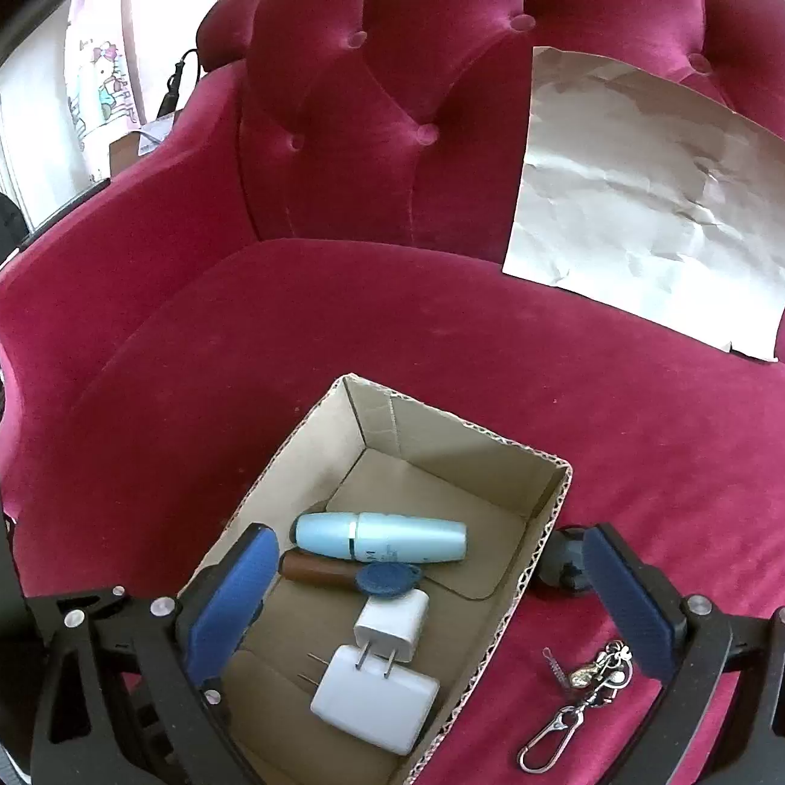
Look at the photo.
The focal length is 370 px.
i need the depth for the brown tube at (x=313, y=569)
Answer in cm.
The brown tube at (x=313, y=569) sits about 17.4 cm away.

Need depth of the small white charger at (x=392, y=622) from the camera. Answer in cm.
Depth: 14.7 cm.

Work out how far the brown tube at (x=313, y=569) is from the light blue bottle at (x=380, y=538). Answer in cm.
It's about 4.1 cm.

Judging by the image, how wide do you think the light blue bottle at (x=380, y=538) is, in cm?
Looks like 2.5 cm.

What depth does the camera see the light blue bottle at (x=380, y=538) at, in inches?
6.8 in.

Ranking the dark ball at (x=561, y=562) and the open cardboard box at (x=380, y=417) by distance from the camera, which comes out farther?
The open cardboard box, by depth.

